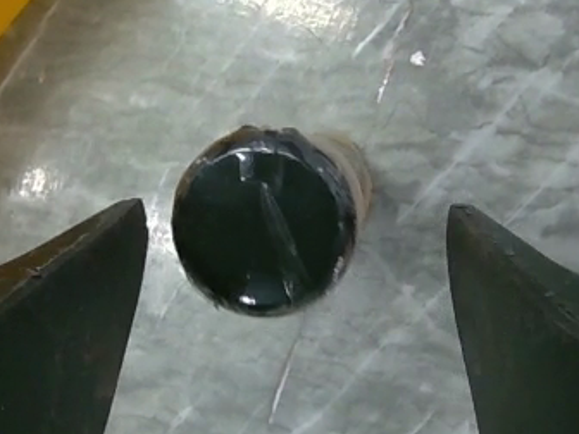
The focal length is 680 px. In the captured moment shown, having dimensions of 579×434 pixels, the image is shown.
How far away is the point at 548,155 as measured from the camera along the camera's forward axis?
238 mm

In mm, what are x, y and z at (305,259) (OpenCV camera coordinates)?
(3, 8, 143)

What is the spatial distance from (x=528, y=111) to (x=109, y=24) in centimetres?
15.9

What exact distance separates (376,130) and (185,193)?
115mm

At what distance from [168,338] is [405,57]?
139 mm

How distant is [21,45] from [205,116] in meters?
0.078

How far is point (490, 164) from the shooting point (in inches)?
9.50

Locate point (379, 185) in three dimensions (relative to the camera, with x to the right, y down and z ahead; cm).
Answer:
(3.3, -1.2, 24.8)

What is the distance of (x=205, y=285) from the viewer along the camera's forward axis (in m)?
0.148

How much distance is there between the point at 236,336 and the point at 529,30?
0.513ft

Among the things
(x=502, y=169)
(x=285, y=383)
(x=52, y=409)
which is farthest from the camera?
(x=285, y=383)

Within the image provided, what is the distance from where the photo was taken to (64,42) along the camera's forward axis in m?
0.256

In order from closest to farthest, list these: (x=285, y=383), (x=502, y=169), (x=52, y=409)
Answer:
(x=52, y=409) → (x=502, y=169) → (x=285, y=383)

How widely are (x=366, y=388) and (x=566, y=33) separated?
14.9 centimetres

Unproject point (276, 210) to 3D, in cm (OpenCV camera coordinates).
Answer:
(-0.3, -0.2, 14.3)

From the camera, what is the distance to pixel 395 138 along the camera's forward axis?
244 millimetres

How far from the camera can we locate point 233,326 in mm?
264

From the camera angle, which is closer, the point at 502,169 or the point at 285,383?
the point at 502,169

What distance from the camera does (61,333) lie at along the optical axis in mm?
106

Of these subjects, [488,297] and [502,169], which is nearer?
[488,297]

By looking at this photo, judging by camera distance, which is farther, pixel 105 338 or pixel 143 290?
pixel 143 290

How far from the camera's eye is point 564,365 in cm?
7.7

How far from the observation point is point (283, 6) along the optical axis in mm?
243
